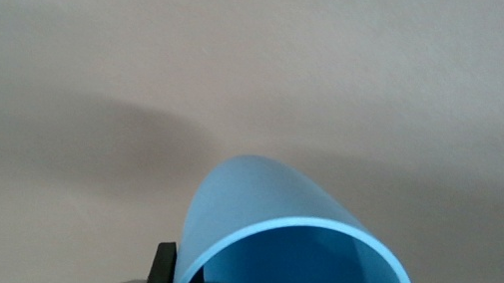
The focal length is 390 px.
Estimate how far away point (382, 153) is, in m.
0.307
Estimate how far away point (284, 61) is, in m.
0.287
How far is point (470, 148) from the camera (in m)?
0.307
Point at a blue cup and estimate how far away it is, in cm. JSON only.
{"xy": [307, 263], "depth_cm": 18.0}
